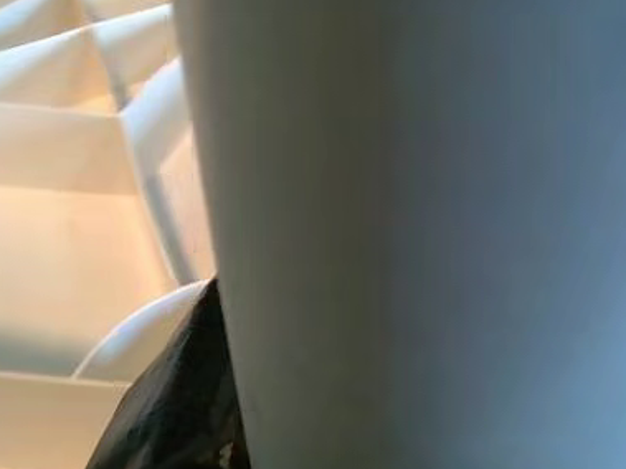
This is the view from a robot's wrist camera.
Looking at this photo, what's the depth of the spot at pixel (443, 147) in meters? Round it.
~0.04 m
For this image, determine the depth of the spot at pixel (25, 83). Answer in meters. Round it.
~0.22 m
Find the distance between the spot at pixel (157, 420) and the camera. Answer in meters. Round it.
~0.06 m
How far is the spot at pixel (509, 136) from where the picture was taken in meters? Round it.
~0.04 m
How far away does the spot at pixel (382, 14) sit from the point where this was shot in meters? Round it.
~0.04 m
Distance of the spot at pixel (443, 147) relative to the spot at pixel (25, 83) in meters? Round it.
~0.21 m
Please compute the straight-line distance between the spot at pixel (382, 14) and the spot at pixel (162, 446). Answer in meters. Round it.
~0.04 m
